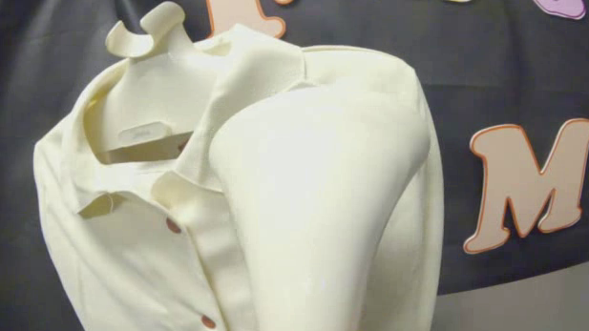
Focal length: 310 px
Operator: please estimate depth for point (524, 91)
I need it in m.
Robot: 0.472
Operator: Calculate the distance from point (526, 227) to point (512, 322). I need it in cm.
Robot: 29.7
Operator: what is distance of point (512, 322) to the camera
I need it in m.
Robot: 0.314
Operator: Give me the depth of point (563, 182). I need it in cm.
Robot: 48.4
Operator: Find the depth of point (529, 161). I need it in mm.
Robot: 493
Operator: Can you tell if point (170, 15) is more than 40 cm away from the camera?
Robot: No
